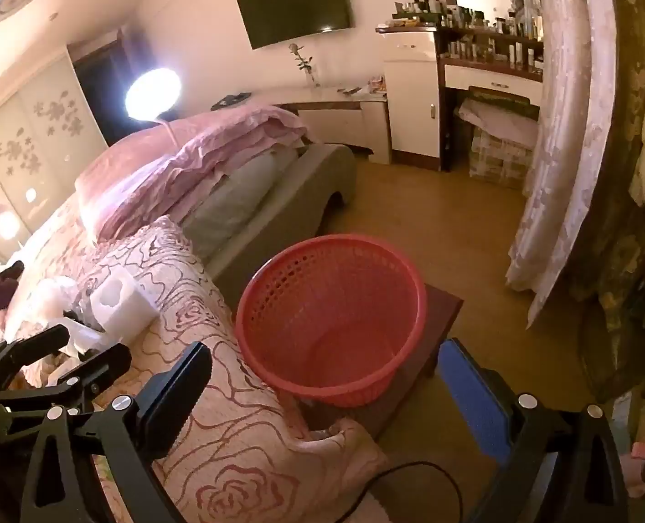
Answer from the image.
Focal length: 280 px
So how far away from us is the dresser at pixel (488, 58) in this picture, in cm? 89.2 cm
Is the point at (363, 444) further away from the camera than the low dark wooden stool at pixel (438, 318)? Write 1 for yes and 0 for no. 0
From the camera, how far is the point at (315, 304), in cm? 39.7 cm
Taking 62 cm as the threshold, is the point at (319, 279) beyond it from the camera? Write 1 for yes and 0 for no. 0
